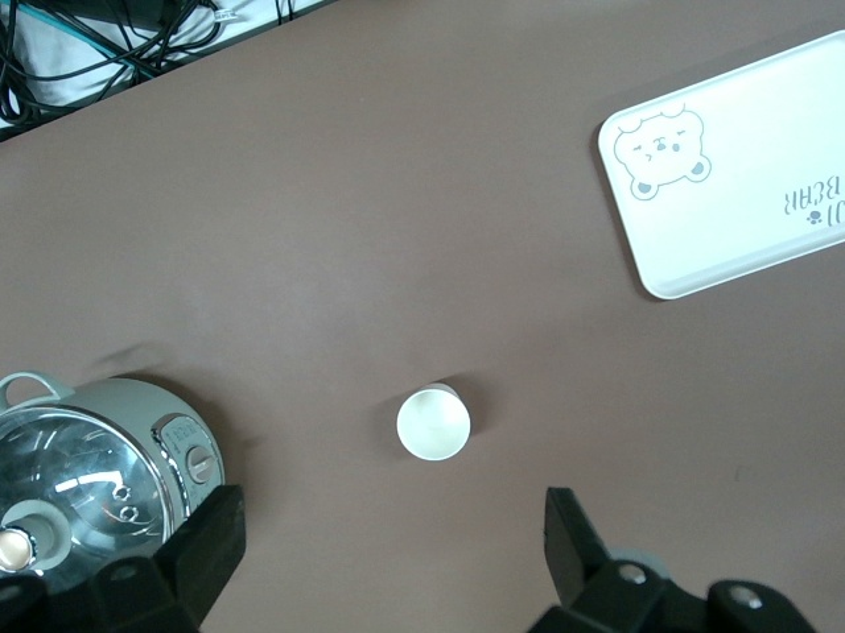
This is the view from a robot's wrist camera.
1. Tell me the gap between the fingertips and the cup at column 432, row 421. Give it in centimeters.
About 37.7 centimetres.
